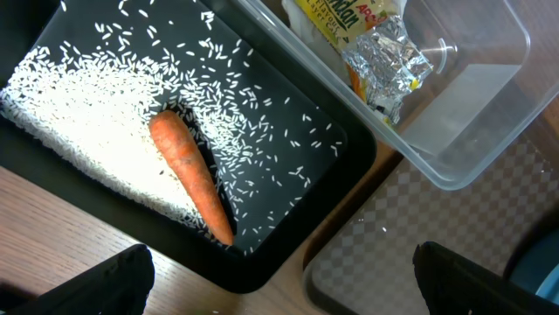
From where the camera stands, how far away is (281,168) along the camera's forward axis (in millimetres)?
269

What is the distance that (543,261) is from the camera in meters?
0.31

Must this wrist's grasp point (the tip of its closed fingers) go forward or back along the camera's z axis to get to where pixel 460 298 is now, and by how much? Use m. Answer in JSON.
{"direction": "back", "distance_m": 0.026}

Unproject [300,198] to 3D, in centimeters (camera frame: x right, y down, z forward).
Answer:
(1.9, 3.9, 28.0)

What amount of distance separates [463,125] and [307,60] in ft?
0.48

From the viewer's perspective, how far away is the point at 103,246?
26.7 centimetres

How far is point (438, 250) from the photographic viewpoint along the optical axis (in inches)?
3.28

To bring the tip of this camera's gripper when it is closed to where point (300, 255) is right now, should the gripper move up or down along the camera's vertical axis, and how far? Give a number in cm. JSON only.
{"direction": "down", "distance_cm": 7.1}

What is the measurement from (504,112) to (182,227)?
282mm

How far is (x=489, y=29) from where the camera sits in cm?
22.2

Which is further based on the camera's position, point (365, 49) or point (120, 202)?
point (120, 202)

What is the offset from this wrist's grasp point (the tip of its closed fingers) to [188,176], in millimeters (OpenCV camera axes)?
(-76, -19, 138)

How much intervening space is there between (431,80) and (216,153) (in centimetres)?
21.3

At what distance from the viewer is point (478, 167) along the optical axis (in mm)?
210

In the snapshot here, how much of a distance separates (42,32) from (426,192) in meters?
0.37

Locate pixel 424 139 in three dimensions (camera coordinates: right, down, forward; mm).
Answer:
(123, -16, 244)

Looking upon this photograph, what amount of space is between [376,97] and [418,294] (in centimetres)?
26.5

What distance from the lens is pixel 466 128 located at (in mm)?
221

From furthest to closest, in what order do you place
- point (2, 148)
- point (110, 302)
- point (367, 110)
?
point (2, 148) → point (367, 110) → point (110, 302)

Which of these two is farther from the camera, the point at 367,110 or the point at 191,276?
the point at 191,276

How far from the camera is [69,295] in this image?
6.4 cm

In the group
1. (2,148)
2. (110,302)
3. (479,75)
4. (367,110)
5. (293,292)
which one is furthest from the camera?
(293,292)

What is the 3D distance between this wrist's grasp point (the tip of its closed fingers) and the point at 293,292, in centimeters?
24.9

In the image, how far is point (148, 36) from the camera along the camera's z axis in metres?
0.22

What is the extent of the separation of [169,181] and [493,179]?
0.34m

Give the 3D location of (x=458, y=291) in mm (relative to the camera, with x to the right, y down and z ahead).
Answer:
(44, 33, 69)

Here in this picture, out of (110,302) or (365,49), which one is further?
(365,49)
